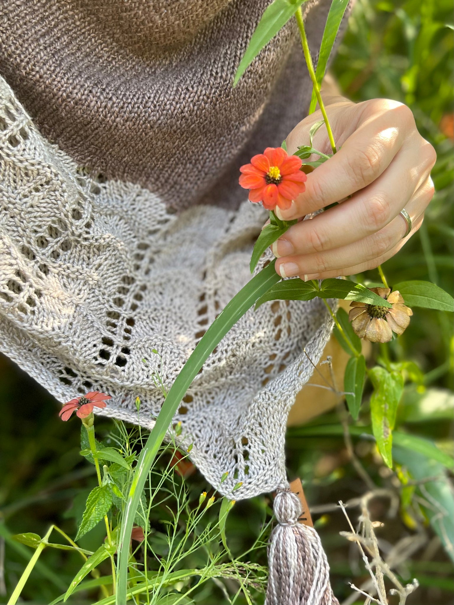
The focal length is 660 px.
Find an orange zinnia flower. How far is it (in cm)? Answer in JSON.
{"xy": [273, 178], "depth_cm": 31.5}
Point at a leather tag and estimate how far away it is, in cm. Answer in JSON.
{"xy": [304, 504], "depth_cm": 39.4}
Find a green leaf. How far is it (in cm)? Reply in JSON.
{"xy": [385, 408], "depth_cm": 42.8}
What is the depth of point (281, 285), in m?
0.362
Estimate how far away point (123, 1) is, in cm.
37.0
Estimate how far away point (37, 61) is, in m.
0.369
